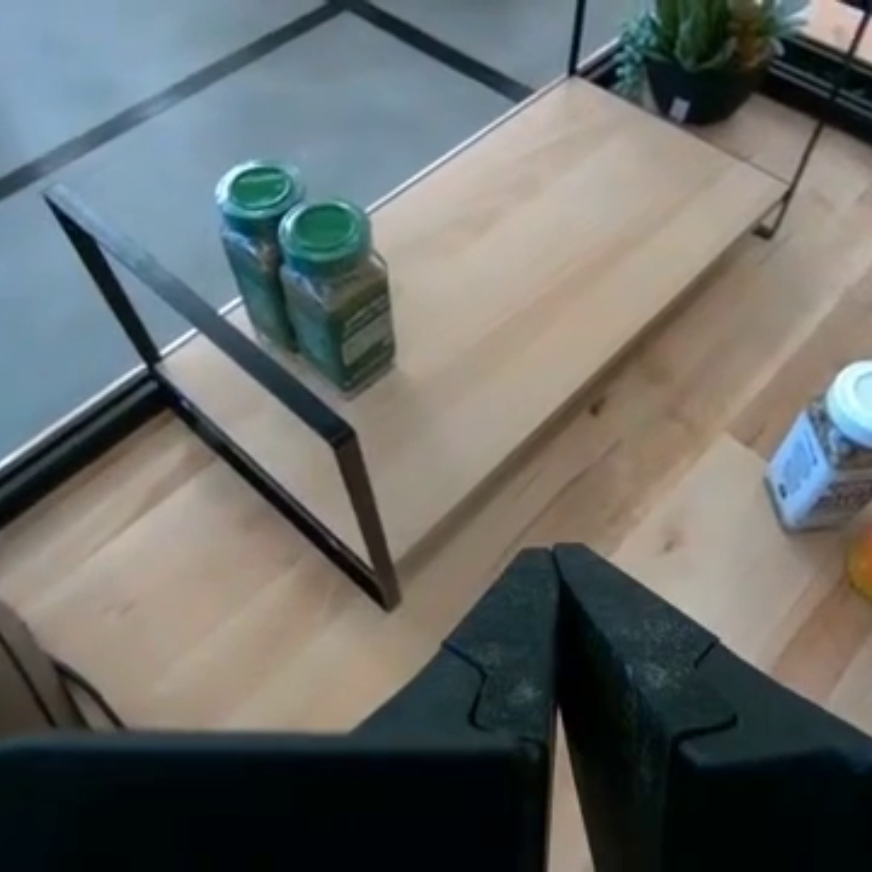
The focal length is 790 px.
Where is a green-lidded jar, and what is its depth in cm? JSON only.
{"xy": [333, 267], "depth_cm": 36.9}
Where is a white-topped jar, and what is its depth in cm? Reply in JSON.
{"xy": [861, 422], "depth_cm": 37.1}
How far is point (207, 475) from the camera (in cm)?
47.4
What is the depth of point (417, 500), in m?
0.416
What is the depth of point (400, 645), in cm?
41.9
